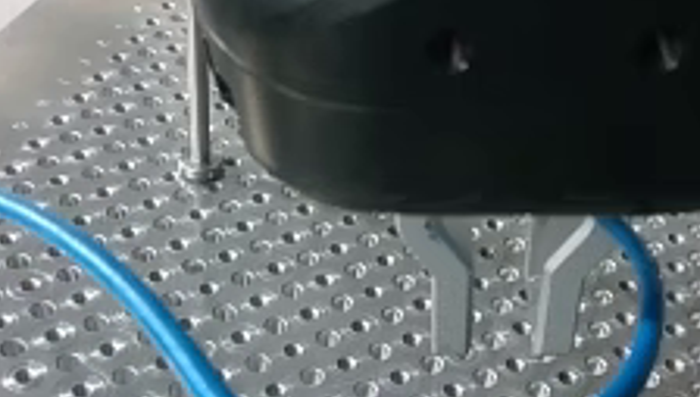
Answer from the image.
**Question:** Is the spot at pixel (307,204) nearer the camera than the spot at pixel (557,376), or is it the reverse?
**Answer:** the spot at pixel (557,376)

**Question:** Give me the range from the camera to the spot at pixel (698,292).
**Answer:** 0.394 metres

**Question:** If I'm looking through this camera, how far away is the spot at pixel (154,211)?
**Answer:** 0.400 metres

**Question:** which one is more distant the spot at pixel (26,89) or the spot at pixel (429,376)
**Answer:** the spot at pixel (26,89)

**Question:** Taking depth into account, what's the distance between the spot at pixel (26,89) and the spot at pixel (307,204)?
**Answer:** 0.150 metres

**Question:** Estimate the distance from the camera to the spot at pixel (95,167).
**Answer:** 0.420 metres

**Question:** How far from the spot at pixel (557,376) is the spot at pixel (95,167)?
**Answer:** 0.215 metres

